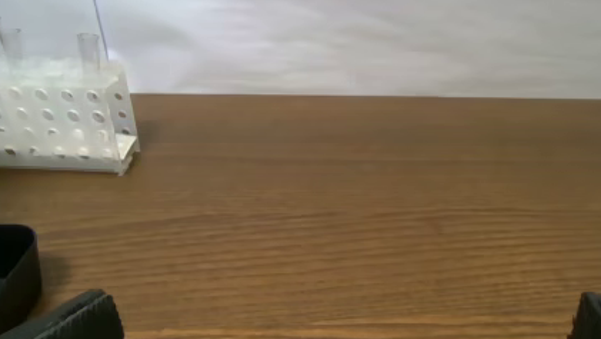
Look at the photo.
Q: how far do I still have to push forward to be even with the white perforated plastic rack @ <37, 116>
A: About 31 centimeters.
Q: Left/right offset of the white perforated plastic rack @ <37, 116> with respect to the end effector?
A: 28 centimeters left.
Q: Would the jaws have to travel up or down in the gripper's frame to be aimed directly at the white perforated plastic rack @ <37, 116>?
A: Down.
